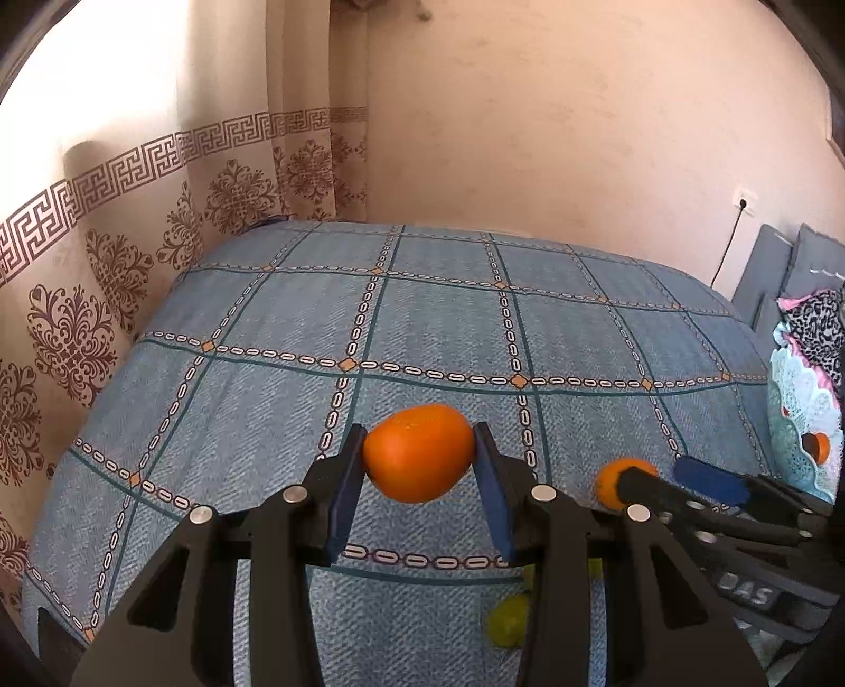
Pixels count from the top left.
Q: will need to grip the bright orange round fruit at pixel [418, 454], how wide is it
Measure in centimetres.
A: 3.8 centimetres
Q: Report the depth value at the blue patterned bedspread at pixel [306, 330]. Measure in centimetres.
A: 25.6 centimetres
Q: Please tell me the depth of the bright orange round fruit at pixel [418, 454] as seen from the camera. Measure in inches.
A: 3.8 inches
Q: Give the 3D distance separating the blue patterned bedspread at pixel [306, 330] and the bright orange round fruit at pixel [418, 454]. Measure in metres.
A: 0.190 metres
